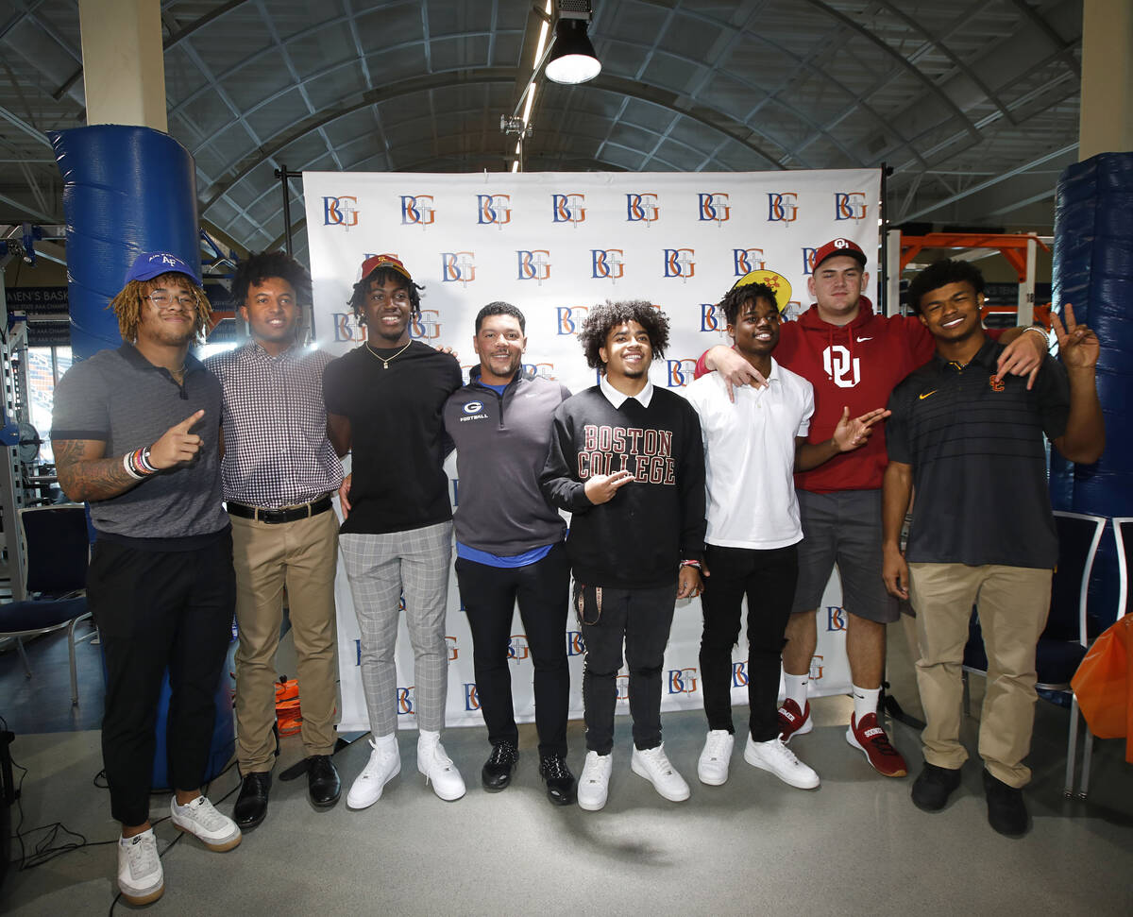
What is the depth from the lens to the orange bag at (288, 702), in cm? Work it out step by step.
Opposite edges: (285, 674), (290, 736)
Physical size parallel to the image plane ≈ 30.2 cm
Apparent size = √((290 - 285)² + (736 - 674)²) = 62 px
Focal length ≈ 650 px
Depth = focal length × physical size / apparent size = 650 × 30.2 / 62 = 316.6 cm
